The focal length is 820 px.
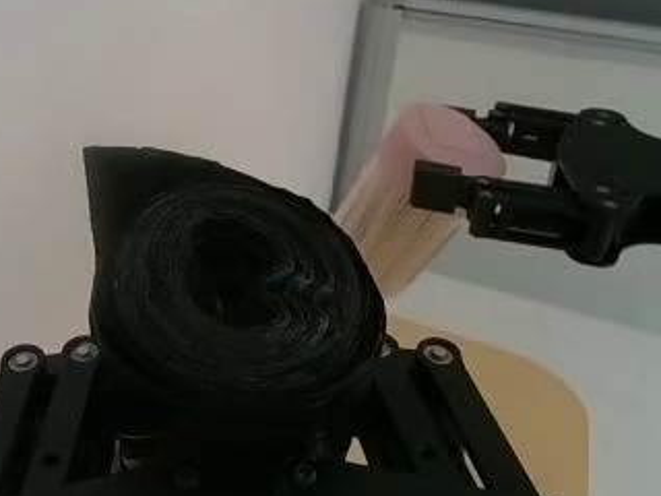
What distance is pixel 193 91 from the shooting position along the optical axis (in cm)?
46.8

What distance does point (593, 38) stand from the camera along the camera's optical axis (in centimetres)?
78.6

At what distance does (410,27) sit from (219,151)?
1.172 ft

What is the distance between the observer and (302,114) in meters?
0.711

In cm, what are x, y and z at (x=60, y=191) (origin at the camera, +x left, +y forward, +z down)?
(12.3, 35.7, -2.6)

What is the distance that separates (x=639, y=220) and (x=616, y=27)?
0.518 metres

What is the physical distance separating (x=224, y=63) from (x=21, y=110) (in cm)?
20.7

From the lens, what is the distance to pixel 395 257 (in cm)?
37.5

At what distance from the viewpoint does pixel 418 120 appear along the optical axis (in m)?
0.358

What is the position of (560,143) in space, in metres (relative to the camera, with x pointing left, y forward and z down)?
(-0.093, 0.349, -0.043)

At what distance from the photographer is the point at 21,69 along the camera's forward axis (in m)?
0.302

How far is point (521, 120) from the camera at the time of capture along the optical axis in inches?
14.63

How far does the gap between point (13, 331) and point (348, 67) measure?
54.5cm

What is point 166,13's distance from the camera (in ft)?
1.333

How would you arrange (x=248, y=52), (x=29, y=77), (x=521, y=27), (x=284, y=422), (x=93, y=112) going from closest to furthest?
(x=284, y=422) → (x=29, y=77) → (x=93, y=112) → (x=248, y=52) → (x=521, y=27)

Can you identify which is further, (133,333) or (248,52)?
(248,52)

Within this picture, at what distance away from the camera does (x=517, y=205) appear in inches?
12.73

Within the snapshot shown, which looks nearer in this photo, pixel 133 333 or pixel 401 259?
pixel 133 333

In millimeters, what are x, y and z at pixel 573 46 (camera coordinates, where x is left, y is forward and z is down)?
(-224, 795, -189)

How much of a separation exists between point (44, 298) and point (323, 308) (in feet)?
0.882

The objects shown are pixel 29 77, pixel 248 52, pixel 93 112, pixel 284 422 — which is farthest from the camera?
pixel 248 52

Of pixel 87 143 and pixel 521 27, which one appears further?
pixel 521 27

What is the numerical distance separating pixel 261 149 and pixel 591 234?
34.7cm
